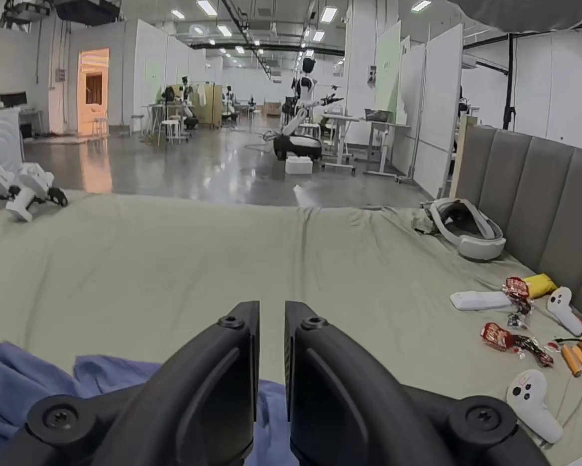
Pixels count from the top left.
[request] How much more depth does pixel (389, 144) have than pixel (337, 195)?
[reply] 1.22 metres
[request] Estimate the distance from the camera to pixel (112, 260).
[reply] 0.55 metres
[request] Relative to the camera, is pixel (473, 267) nearer than pixel (455, 39)? Yes or no?
[reply] Yes
[request] Answer this for the image: pixel (298, 215) closer to the camera than pixel (100, 169)? Yes or no?
[reply] Yes
[request] What distance is there between pixel (112, 260) and pixel (455, 39)?
[reply] 2.99 metres
